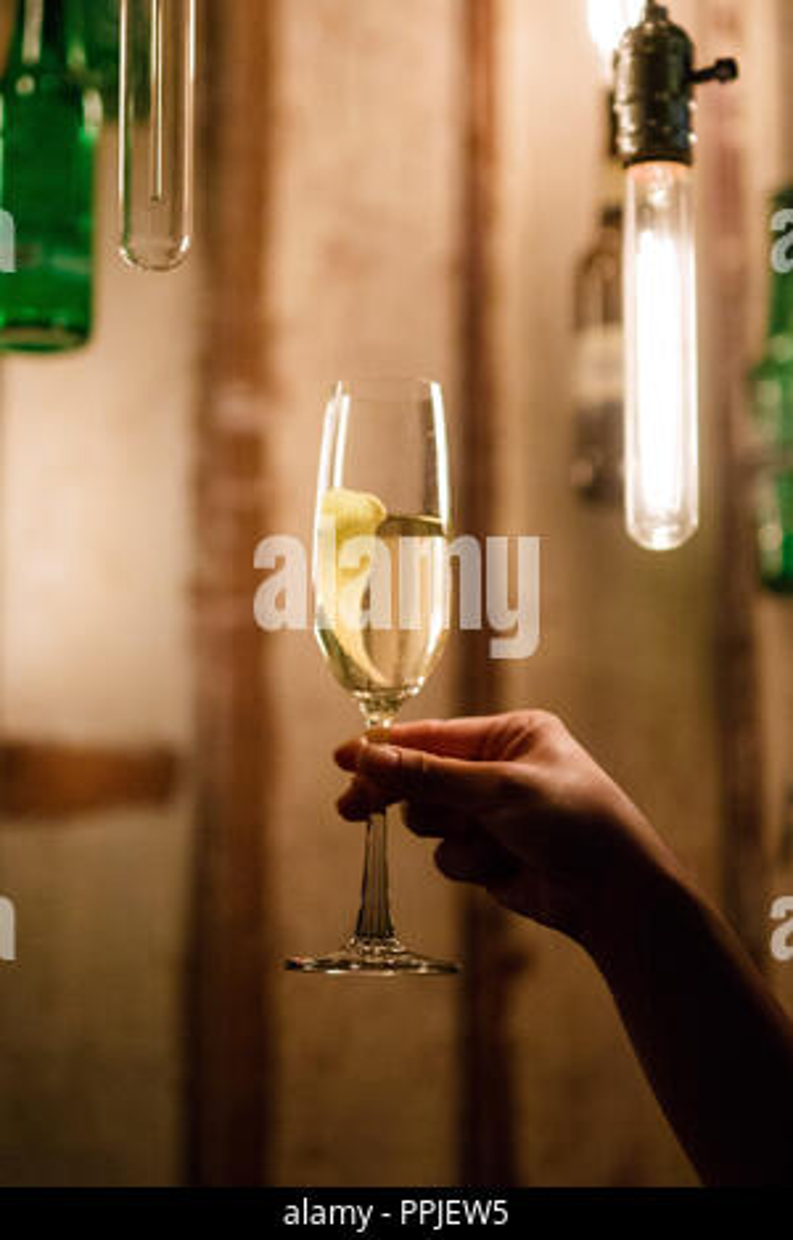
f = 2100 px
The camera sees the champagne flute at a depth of 68 centimeters.
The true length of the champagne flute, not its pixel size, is 19 centimeters.
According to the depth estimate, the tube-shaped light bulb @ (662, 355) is 81 centimeters from the camera.
